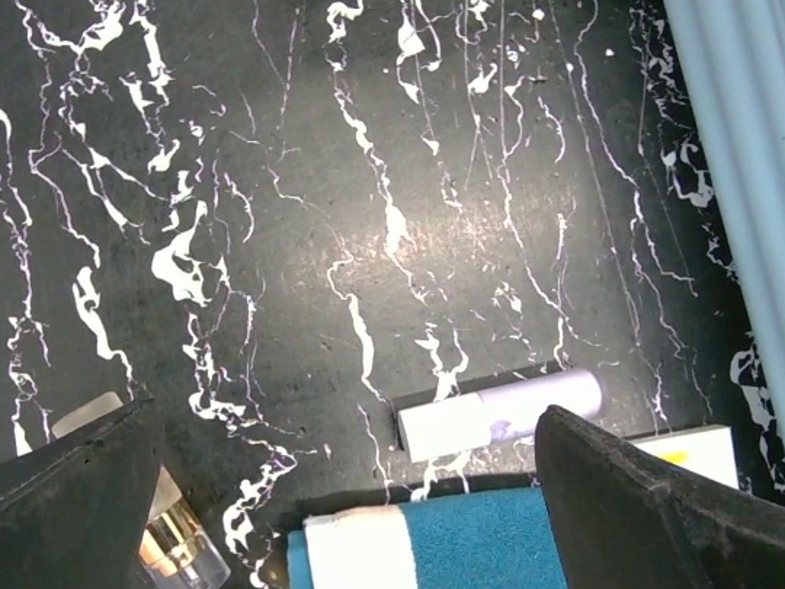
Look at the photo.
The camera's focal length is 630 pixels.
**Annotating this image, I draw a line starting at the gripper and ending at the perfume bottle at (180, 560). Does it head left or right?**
left

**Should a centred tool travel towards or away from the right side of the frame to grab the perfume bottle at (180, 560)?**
away from

